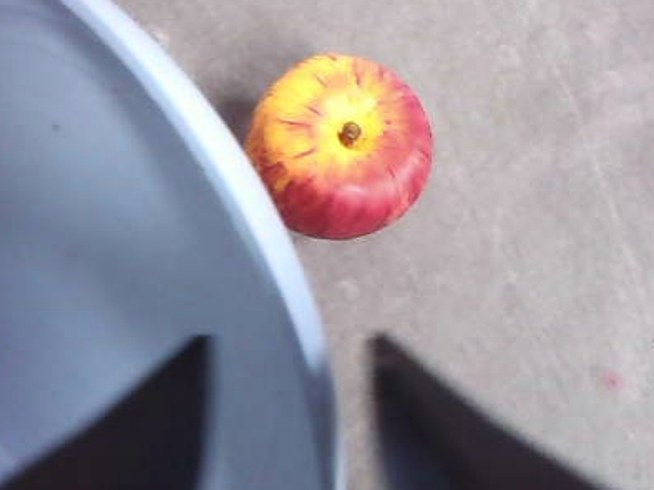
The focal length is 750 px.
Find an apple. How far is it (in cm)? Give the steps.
Position in the image: (337, 147)
Edge pixels: (298, 63), (386, 223)
Span in the image = √((386 - 298)² + (223 - 63)²) = 183 px
Physical span ≈ 7.2 cm
Depth = focal length · physical span / span in the image = 750 · 7.2 / 183 = 29.5 cm
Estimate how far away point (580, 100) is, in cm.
42.0
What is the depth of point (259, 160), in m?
0.292
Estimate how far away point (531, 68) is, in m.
0.416
